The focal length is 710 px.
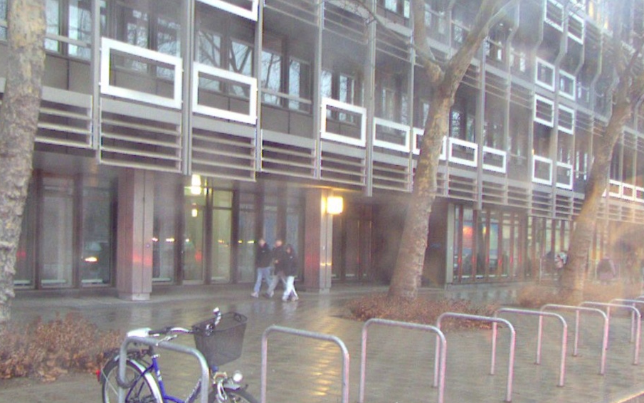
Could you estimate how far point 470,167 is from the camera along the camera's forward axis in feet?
89.1

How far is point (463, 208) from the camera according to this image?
2955cm

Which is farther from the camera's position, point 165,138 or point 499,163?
point 499,163

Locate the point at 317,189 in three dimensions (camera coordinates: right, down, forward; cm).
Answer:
(-20, -34, 2259)

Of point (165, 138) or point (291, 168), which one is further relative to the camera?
point (291, 168)

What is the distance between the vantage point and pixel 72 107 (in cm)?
1434

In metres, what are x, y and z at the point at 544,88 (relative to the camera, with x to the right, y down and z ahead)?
(9.13, -4.50, 32.69)

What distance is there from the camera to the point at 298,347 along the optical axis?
1042 cm

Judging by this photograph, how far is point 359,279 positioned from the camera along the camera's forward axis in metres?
29.0

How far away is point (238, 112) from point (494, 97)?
16752 mm

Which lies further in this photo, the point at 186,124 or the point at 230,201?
the point at 230,201

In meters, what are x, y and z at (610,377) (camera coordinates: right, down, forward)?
(3.62, 2.19, 9.75)

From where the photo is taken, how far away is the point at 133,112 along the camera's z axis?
14587mm

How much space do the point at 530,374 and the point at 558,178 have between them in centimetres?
2584

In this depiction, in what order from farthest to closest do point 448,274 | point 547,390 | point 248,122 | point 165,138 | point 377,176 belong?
point 448,274 → point 377,176 → point 248,122 → point 165,138 → point 547,390

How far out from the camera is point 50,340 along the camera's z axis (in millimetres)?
7253

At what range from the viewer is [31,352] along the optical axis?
7156mm

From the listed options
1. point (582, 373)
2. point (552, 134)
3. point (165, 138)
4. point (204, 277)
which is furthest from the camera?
point (552, 134)

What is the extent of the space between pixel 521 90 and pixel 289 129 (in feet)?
53.3

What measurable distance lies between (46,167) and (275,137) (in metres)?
6.00

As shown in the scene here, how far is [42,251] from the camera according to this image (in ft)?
62.8

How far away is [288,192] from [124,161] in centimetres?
1139

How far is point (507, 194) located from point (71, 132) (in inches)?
773
